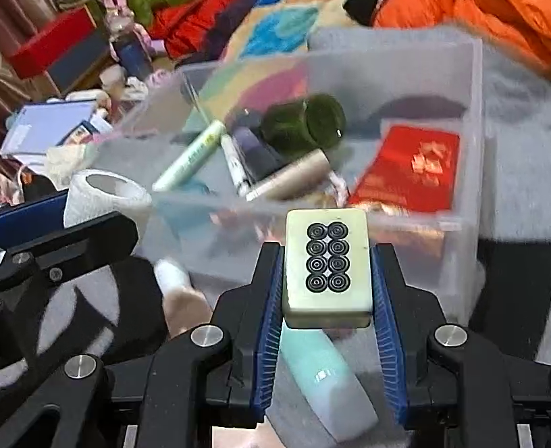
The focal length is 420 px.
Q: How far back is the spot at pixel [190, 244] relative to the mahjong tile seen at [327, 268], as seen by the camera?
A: Around 12.8 cm, I think.
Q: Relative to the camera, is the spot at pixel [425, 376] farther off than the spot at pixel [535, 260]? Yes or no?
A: No.
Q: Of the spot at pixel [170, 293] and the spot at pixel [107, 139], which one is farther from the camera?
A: The spot at pixel [107, 139] is further away.
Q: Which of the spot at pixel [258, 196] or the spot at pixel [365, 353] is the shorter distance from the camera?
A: The spot at pixel [365, 353] is closer.
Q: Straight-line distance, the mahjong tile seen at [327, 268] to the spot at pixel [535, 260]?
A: About 14.5 cm.
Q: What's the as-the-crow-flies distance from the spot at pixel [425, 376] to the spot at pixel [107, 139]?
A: Straight line: 28.5 cm.
